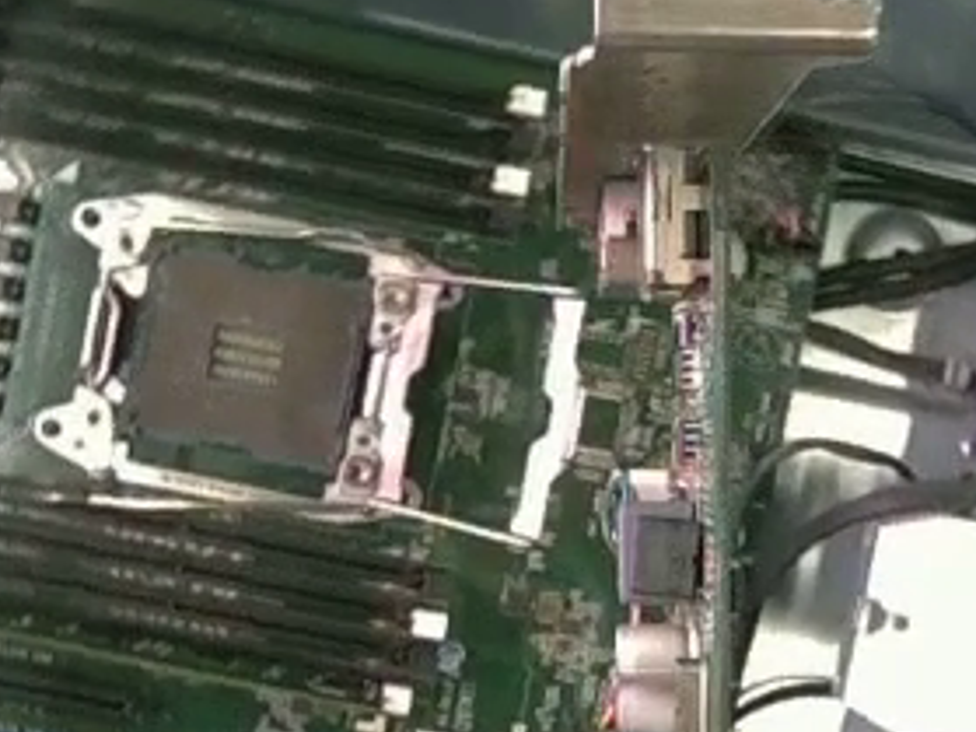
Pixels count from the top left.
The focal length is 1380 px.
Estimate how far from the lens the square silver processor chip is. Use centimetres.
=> 36.1
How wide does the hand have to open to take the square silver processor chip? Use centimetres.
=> 5.9
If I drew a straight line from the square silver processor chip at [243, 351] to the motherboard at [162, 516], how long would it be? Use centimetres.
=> 4.8
